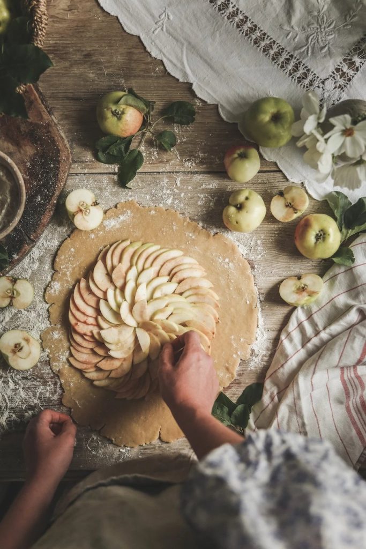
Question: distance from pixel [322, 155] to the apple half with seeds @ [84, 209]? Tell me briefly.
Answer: ~0.337 meters

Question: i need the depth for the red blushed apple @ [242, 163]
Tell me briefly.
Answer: Roughly 0.851 meters from the viewpoint.

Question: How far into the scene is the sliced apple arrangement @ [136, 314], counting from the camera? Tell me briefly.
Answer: Close to 0.849 meters.

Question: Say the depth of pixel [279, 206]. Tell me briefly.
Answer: That's 0.871 meters.

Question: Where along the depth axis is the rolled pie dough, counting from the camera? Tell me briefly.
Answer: It's about 0.878 meters away.

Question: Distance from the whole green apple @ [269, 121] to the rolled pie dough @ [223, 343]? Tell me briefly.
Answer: About 0.316 meters.

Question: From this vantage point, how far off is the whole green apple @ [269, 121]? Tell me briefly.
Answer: The camera is 0.836 meters from the whole green apple @ [269, 121].

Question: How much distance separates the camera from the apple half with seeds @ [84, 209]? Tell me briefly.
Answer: I'd estimate 0.868 meters.

